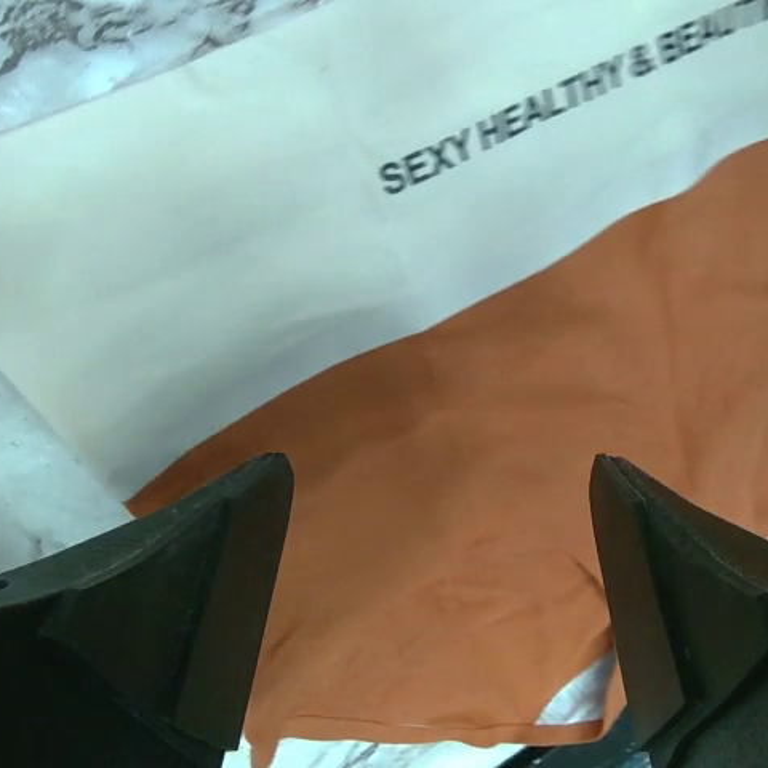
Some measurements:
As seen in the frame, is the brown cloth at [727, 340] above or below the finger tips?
Above
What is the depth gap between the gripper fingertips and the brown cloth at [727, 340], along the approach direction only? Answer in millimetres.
73 mm
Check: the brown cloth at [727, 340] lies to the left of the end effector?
No
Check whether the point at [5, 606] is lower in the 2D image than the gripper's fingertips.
Yes
